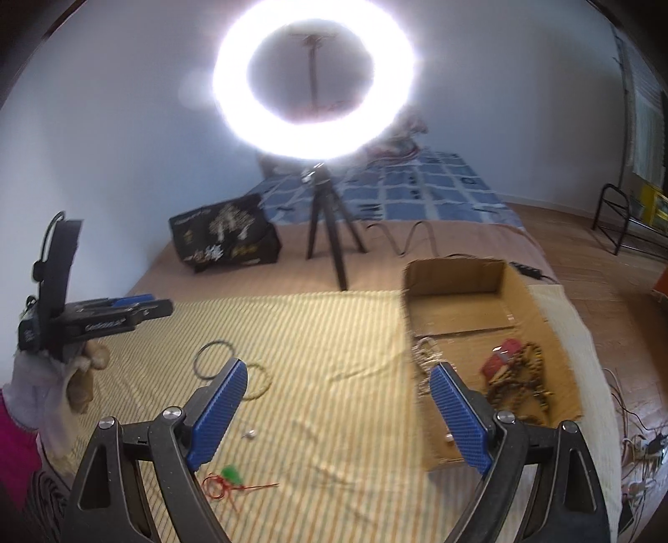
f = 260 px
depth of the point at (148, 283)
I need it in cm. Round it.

Approx. 53 cm.

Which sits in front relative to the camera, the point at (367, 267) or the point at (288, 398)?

The point at (288, 398).

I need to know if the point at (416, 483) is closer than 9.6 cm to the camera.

No.

